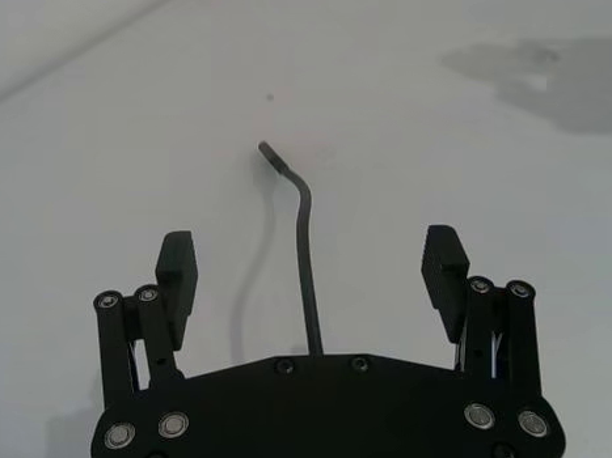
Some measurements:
The z-distance from the camera to the spot at 195,433 is 102 millimeters.
As far as I can tell, the spot at 326,368 is 115 millimeters from the camera.
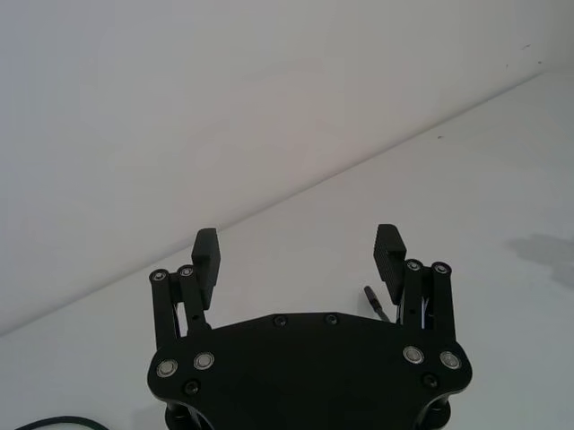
The z-distance from the camera to the spot at 58,155 is 397 millimeters.
As far as I can tell, the spot at 22,136 is 372 millimeters from the camera.
